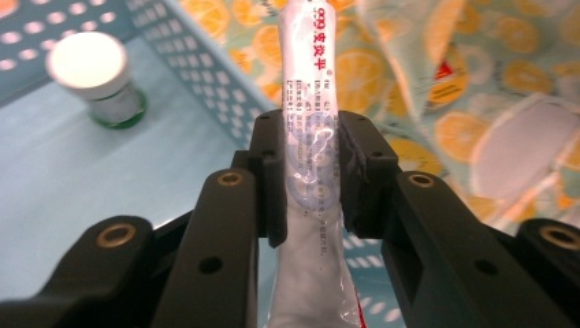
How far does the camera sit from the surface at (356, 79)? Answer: The surface at (356, 79) has a depth from the camera of 8.3 inches.
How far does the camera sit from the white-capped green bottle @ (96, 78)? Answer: The white-capped green bottle @ (96, 78) has a depth from the camera of 6.7 inches.
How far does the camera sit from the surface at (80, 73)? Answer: The surface at (80, 73) has a depth from the camera of 6.7 inches.
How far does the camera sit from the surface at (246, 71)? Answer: The surface at (246, 71) has a depth from the camera of 9.6 inches.
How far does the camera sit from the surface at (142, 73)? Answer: The surface at (142, 73) has a depth from the camera of 9.3 inches.
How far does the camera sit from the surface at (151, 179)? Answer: The surface at (151, 179) has a depth from the camera of 8.3 inches.
